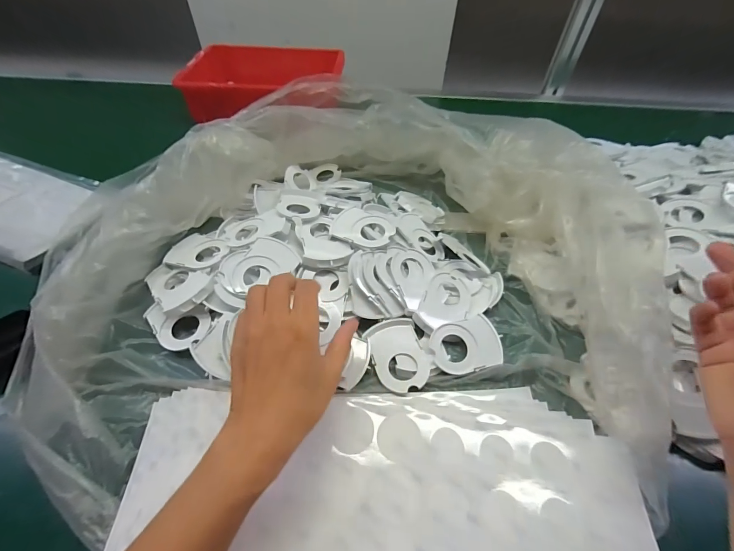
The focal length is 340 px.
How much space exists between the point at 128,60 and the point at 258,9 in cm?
98.7

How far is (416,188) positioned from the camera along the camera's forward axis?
0.540m

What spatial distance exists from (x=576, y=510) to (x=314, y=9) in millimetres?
1320

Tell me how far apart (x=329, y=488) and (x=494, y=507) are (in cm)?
13.4

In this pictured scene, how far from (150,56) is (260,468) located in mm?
2126

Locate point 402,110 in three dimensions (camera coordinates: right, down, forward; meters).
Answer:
(0.049, -0.227, 0.466)

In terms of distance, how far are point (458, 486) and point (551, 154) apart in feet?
1.203

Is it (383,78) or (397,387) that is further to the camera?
(383,78)

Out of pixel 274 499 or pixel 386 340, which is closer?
pixel 274 499

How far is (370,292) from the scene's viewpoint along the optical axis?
37.6 cm

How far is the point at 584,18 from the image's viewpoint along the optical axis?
671 millimetres

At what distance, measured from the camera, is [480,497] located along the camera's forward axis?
278mm

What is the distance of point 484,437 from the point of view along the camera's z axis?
0.307 m

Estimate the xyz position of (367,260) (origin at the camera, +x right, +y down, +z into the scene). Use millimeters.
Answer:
(0, -17, 384)

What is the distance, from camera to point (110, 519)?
0.884 ft

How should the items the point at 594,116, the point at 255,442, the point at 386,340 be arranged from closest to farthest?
the point at 255,442, the point at 386,340, the point at 594,116

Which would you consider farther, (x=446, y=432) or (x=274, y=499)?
(x=446, y=432)

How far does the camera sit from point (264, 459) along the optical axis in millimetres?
225

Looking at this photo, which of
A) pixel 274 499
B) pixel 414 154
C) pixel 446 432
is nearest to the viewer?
pixel 274 499

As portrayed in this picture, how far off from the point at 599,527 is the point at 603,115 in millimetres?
868

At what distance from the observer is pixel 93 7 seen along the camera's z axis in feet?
4.617

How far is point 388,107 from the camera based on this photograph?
483mm

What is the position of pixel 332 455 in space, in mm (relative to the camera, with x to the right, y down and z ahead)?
(-30, 156, 293)
